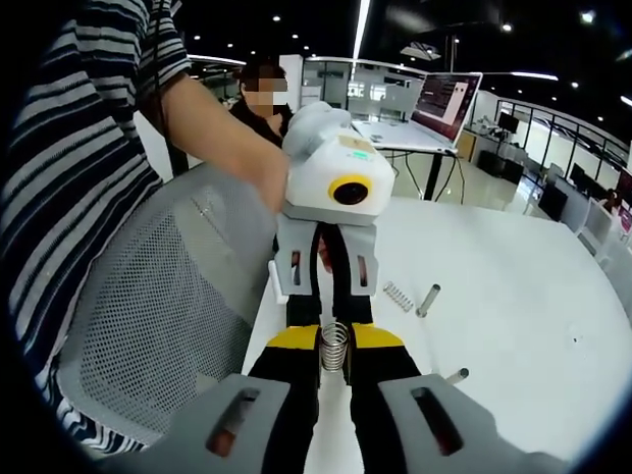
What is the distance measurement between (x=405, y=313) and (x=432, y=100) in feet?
2.30

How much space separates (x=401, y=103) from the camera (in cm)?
433.9

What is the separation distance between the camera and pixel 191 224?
24.7 centimetres

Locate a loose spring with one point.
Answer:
(398, 296)

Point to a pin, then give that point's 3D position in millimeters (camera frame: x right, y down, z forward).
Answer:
[428, 300], at (139, 80, 235)

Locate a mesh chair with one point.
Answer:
[166, 298]

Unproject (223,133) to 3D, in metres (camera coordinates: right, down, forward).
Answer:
(-0.100, -0.110, 0.198)

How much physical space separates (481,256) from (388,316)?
270 millimetres

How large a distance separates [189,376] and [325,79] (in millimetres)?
5954

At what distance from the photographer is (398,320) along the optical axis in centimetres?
25.4

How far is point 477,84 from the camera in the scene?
328 millimetres

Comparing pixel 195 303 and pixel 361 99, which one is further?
pixel 361 99

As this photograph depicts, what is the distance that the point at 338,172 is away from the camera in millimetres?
123

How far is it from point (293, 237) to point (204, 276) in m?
0.16

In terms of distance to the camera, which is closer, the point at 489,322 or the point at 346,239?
the point at 346,239

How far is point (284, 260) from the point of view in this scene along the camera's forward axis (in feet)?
0.50

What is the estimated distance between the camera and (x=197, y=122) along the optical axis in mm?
192

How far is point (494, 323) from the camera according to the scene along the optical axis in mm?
225

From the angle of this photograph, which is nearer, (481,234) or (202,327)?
(202,327)

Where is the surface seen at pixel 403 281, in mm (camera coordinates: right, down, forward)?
(133, 70, 309)
